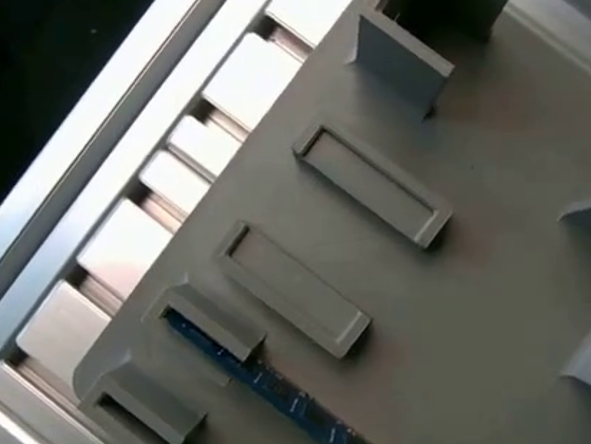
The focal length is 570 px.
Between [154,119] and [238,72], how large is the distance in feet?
0.121

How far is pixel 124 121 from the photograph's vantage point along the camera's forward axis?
224 mm

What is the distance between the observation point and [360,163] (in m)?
0.197

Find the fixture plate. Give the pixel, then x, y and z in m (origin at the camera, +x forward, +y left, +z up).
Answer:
[507,325], at (0.198, -0.075, -0.037)

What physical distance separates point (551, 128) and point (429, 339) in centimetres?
8.7

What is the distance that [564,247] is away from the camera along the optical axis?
19.8cm

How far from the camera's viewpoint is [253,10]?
222mm

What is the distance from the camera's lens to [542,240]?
19.9 cm

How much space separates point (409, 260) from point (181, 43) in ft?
0.393

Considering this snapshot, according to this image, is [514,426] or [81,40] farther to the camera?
[81,40]

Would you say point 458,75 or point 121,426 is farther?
point 458,75

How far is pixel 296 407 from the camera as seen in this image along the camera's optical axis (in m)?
0.197

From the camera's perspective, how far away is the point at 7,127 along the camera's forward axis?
1.105 meters

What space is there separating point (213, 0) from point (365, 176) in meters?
0.092

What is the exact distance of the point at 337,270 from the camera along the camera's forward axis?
20.4 centimetres

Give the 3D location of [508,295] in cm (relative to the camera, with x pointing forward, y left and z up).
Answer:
(19.9, -7.6, -2.6)

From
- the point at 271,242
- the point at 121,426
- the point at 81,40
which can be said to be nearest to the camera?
the point at 121,426

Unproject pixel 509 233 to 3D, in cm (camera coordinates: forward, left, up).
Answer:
(20.0, -7.6, -0.4)
